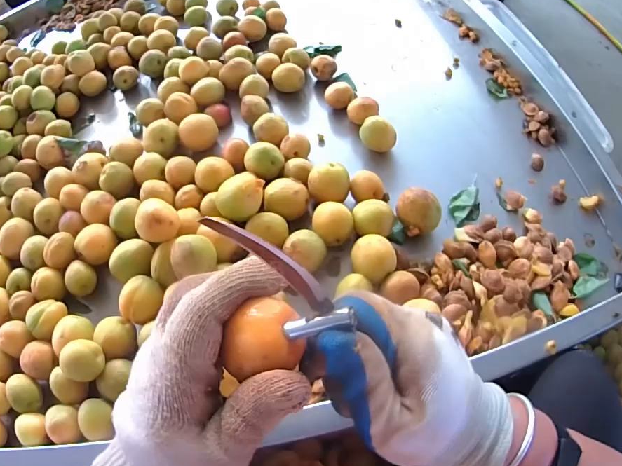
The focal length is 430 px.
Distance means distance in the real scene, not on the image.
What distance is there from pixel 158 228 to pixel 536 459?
0.380 meters

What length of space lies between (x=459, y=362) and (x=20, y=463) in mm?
399

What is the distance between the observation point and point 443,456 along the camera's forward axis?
192mm

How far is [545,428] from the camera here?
213 mm

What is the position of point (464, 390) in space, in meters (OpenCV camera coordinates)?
(0.080, 0.077, 0.197)

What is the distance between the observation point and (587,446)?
213 mm

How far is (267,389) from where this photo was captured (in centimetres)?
17.7

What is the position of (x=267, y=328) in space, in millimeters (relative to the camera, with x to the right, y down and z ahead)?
(-19, 43, 192)

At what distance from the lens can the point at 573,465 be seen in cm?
20.5

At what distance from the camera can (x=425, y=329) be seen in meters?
0.197

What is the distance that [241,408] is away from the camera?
0.181 meters

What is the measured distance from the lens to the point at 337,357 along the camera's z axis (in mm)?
179

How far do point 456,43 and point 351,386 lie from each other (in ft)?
2.074

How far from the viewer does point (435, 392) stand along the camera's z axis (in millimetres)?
185

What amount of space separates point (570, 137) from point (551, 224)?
0.125 m

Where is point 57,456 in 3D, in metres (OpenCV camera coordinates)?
(-0.227, 0.209, 0.306)
